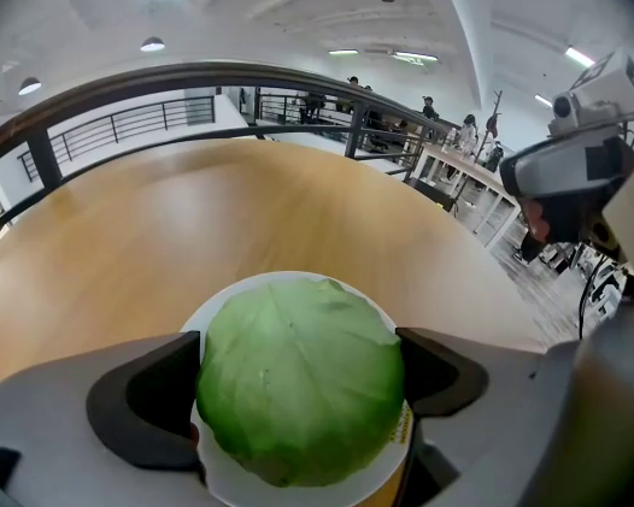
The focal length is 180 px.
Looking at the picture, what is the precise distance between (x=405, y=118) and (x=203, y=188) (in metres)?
1.64

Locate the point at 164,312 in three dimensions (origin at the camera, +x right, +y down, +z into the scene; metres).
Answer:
(-0.110, 0.045, 0.105)

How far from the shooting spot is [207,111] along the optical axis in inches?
155.03

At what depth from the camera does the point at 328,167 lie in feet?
1.15

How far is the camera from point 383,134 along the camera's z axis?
1.13m

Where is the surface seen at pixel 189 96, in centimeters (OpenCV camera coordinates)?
(-352.7, -443.3, 335.8)

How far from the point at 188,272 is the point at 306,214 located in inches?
5.64

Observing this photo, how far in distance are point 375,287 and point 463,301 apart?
10.3cm

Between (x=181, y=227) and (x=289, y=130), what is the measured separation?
0.71 meters

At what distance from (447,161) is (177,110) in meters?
6.28

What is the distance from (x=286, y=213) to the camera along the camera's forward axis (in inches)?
8.35

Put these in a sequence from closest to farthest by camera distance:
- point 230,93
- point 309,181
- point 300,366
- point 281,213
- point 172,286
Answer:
point 300,366, point 172,286, point 281,213, point 309,181, point 230,93

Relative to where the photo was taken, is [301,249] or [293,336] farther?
[301,249]

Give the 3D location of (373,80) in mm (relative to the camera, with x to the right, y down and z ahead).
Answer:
(1993, -5683, 4454)

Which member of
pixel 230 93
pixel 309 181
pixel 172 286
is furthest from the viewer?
pixel 230 93

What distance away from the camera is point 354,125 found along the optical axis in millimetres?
886

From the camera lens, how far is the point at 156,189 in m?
0.21

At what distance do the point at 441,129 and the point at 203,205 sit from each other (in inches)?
107.80

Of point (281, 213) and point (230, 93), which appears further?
point (230, 93)

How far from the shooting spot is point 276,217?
20.4 centimetres

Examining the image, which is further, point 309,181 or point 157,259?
point 309,181

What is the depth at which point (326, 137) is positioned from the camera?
4.08 m

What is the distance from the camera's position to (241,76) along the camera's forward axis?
38.9cm
